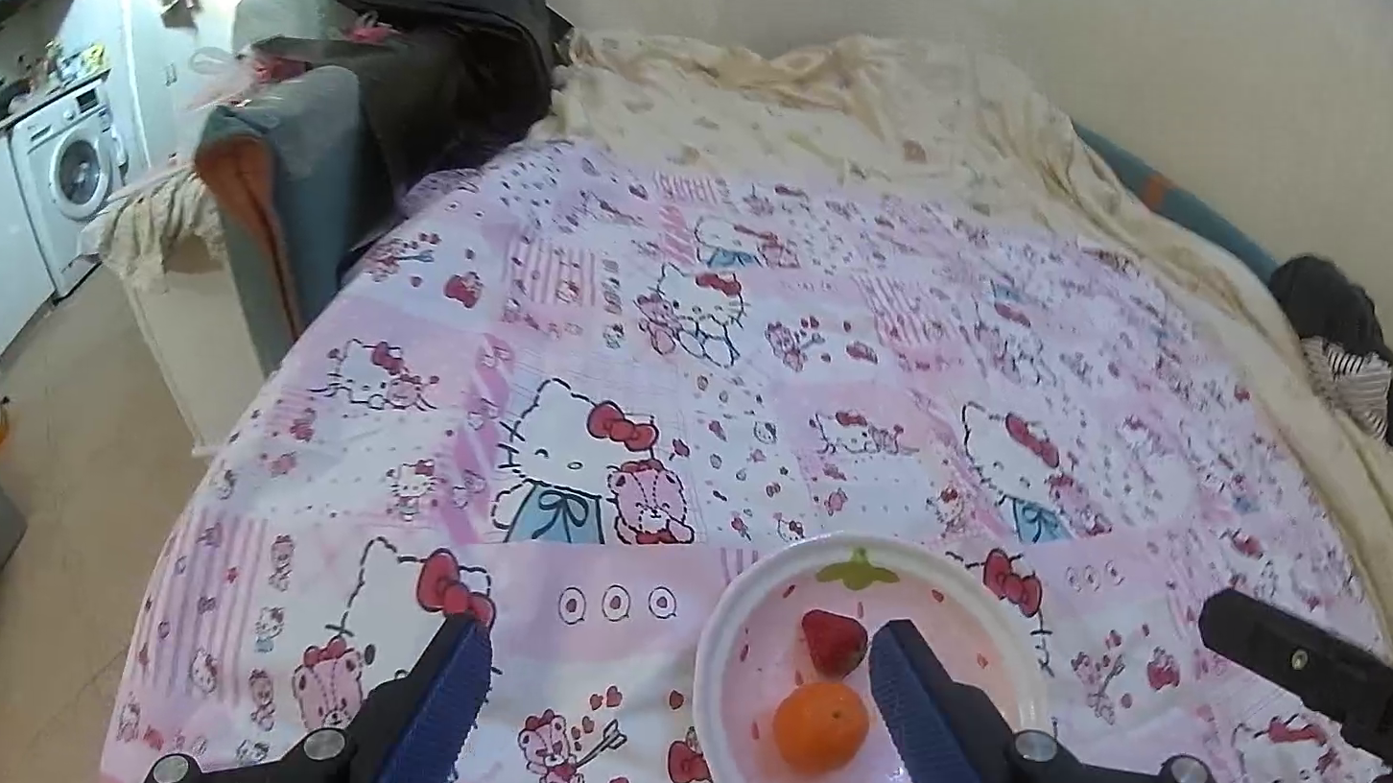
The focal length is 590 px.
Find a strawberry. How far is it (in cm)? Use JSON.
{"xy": [837, 643], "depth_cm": 27.9}
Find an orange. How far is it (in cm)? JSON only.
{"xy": [820, 722], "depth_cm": 23.8}
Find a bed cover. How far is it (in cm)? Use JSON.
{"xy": [597, 379], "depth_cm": 39.6}
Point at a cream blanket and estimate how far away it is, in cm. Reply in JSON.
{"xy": [890, 115], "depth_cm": 106.4}
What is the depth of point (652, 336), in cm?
43.6
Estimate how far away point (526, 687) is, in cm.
25.5
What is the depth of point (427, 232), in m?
0.393
